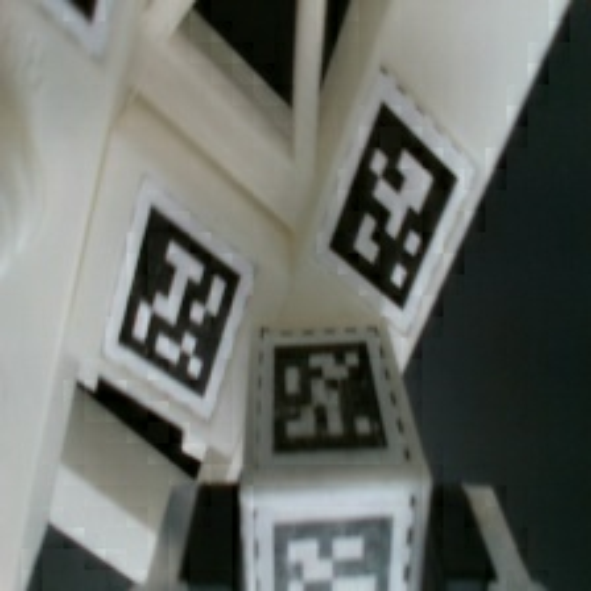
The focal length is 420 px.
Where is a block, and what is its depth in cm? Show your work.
Pixel: (336, 484)
Edge pixels: (246, 459), (423, 459)
Size in the image = 423 - 246 = 177 px
Actual size: about 2.9 cm
Depth = focal length * actual size / size in the image = 420 * 2.9 / 177 = 6.9 cm
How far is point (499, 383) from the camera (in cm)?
22.0
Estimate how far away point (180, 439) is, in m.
0.220
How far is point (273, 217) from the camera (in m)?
0.098
